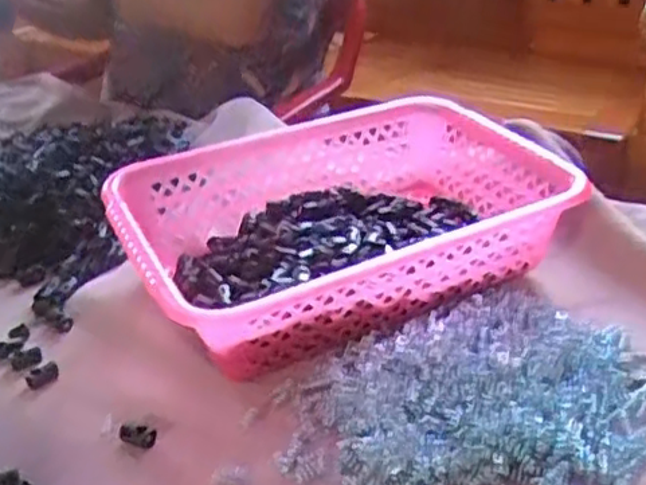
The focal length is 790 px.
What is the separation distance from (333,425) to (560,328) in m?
0.164

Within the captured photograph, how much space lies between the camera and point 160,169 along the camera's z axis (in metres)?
0.607

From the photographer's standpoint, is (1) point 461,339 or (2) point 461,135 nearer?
(1) point 461,339

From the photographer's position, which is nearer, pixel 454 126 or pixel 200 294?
pixel 200 294

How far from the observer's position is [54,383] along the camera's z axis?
51.1cm

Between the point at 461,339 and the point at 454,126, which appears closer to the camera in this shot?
the point at 461,339

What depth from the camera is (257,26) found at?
1.025m

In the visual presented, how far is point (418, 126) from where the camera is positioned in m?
0.694

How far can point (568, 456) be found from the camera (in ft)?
1.380

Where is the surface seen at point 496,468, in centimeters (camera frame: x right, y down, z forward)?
(9.2, 12.0, 42.0)

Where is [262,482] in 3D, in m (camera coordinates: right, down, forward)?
(-0.033, 0.131, 0.435)

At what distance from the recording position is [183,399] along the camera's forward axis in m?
0.486

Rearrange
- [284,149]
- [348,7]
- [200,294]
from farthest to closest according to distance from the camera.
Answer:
[348,7]
[284,149]
[200,294]

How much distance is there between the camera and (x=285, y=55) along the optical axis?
3.527 feet

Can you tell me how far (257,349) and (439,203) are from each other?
0.812 ft

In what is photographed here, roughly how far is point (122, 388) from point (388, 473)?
181 mm

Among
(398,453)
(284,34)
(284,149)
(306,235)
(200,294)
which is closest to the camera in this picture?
(398,453)

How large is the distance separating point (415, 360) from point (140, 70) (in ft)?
2.410

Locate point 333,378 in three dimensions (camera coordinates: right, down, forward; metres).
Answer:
(0.007, 0.082, 0.481)

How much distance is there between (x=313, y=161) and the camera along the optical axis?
675 mm

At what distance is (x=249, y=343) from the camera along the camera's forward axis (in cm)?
47.4

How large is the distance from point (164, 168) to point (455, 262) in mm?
237

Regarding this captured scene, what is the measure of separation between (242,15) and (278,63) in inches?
3.88
